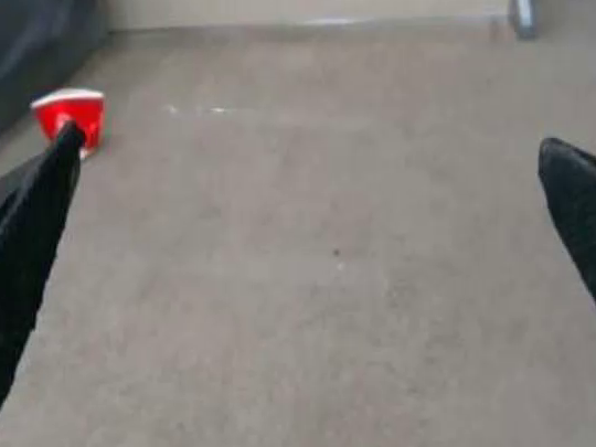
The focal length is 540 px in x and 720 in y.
**Question:** Give me the range from the camera to the spot at pixel (x=386, y=187).
A: 933 millimeters
B: 508 millimeters
**Answer:** A: 933 millimeters

**Question:** Is the gap between the camera and the spot at pixel (x=168, y=351) smaller than 1600 millimeters?
A: Yes
B: No
**Answer:** A: Yes

**Question:** How much distance separates the camera from the spot at pixel (x=421, y=297)?
A: 749 millimeters
B: 1056 millimeters
**Answer:** A: 749 millimeters

**Question:** Who's farther from the camera here, the spot at pixel (x=432, y=446) or the spot at pixel (x=193, y=358)?
A: the spot at pixel (x=432, y=446)
B: the spot at pixel (x=193, y=358)
**Answer:** B: the spot at pixel (x=193, y=358)

**Question:** Which object, the spot at pixel (x=99, y=209) or the spot at pixel (x=144, y=289), has more distance to the camera?
A: the spot at pixel (x=144, y=289)
B: the spot at pixel (x=99, y=209)
**Answer:** B: the spot at pixel (x=99, y=209)

**Question:** Can you measure the spot at pixel (x=421, y=297) to the spot at pixel (x=193, y=358)?
A: 98 millimeters
B: 560 millimeters
C: 313 millimeters
D: 175 millimeters
**Answer:** C: 313 millimeters

